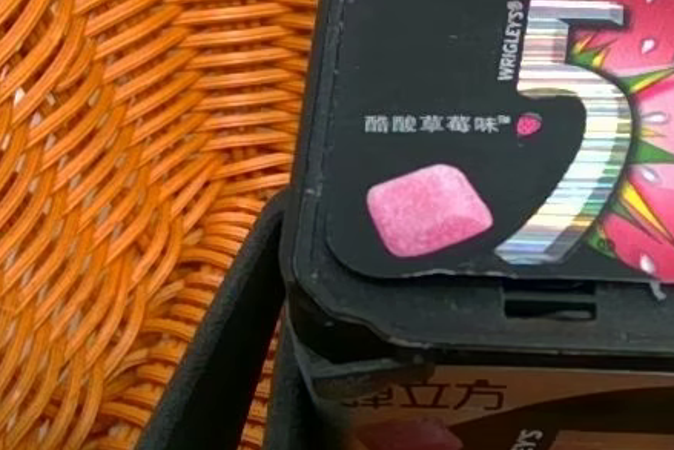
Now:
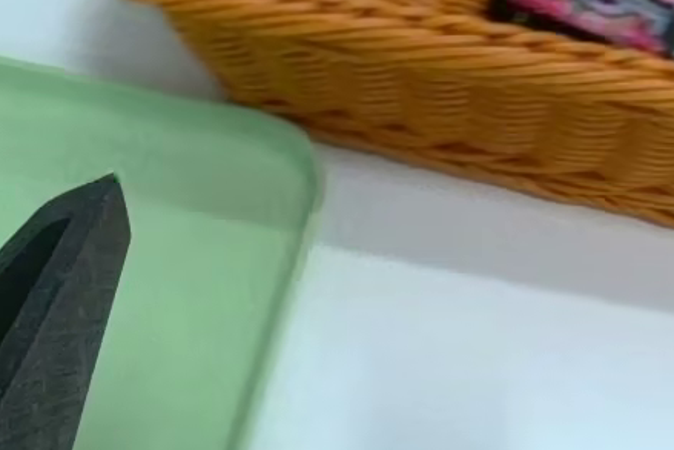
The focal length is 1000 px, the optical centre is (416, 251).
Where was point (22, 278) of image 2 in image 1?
on the gripper
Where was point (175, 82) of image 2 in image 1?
out of view
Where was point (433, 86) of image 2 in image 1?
out of view
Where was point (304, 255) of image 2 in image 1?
out of view
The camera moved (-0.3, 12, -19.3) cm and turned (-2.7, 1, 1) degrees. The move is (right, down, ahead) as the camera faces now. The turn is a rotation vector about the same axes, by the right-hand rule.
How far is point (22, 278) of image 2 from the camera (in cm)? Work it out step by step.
Match in image 1: it moves with the camera, so can't triangulate
Estimated depth ≈ 10.0 cm
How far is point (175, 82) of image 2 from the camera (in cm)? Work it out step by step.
Match in image 1: out of view, so can't triangulate
Estimated depth ≈ 38.2 cm
